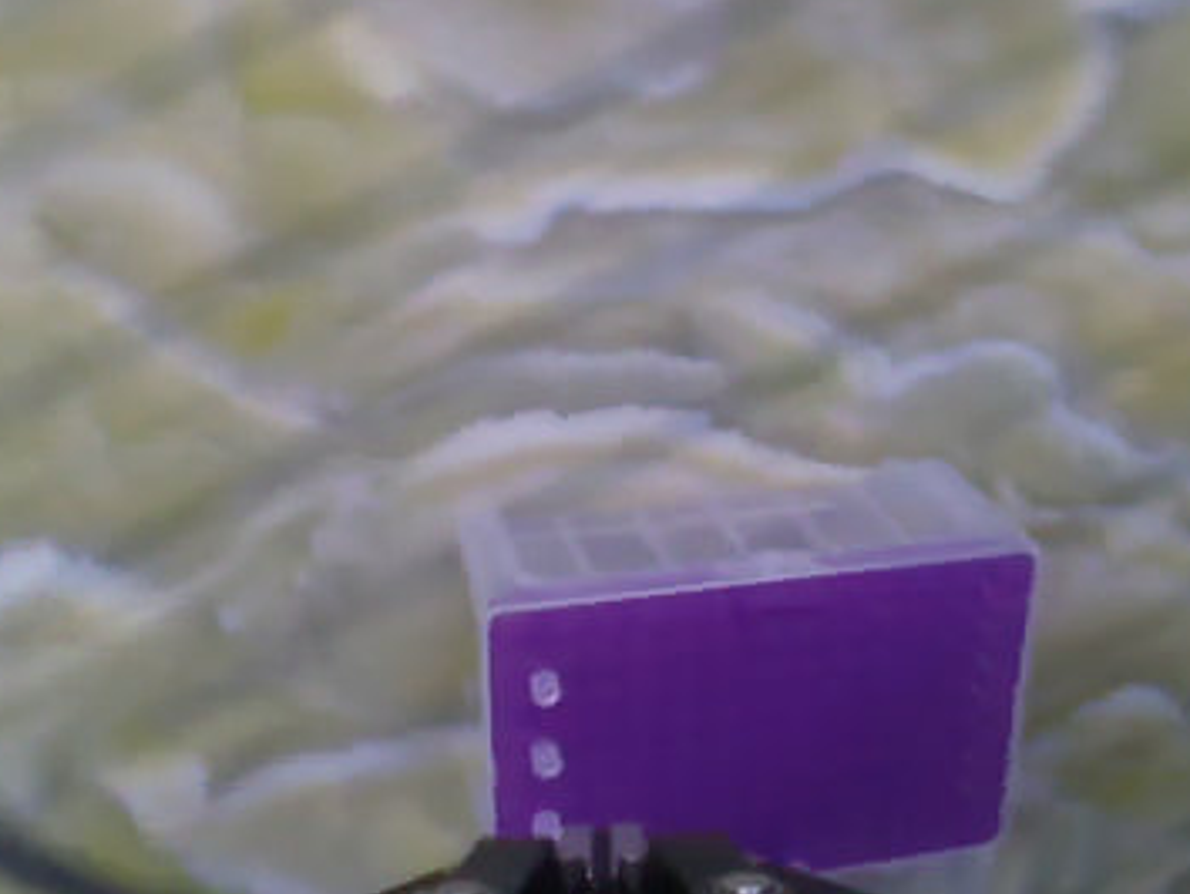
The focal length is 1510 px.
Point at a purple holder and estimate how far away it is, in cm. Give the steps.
Position in the image: (761, 646)
Endpoints: (490, 700), (1022, 652)
Size in the image = sqrt((1022 - 490)^2 + (700 - 652)^2) = 534 px
Actual size: about 11.8 cm
Distance from the camera = focal length * actual size / size in the image = 1510 * 11.8 / 534 = 33.4 cm
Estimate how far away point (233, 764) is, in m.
0.350
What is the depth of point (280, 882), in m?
0.367
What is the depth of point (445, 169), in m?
0.302
